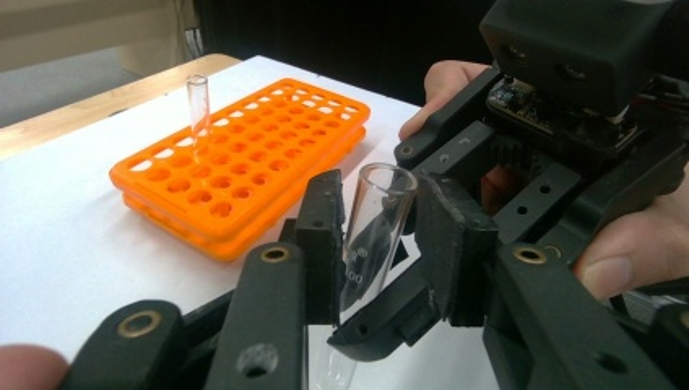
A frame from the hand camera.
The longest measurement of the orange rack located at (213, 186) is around twenty-four centimetres.
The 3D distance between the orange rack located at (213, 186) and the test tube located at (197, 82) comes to eight centimetres.
